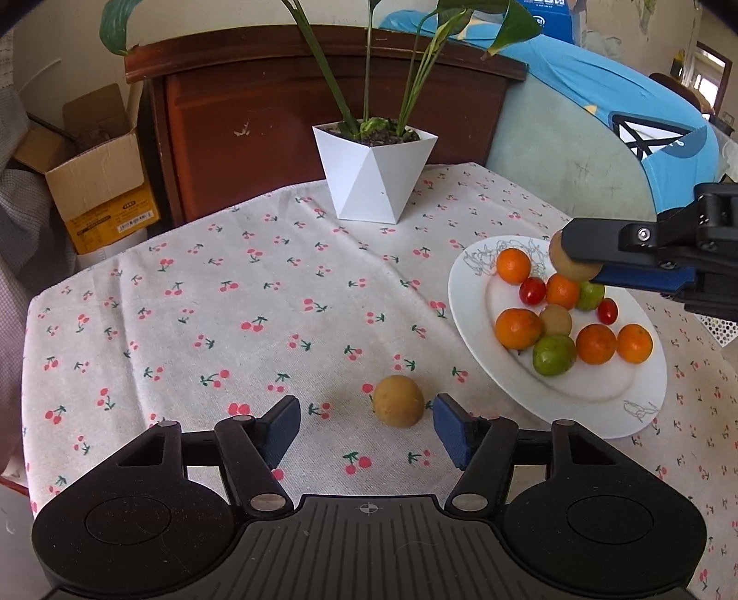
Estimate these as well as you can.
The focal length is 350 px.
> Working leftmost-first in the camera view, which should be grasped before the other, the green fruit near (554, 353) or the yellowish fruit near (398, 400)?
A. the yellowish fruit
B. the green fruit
A
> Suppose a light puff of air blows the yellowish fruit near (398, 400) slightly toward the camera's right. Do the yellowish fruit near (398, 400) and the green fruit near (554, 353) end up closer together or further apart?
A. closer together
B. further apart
A
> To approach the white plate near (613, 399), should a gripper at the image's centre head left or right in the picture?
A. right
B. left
A
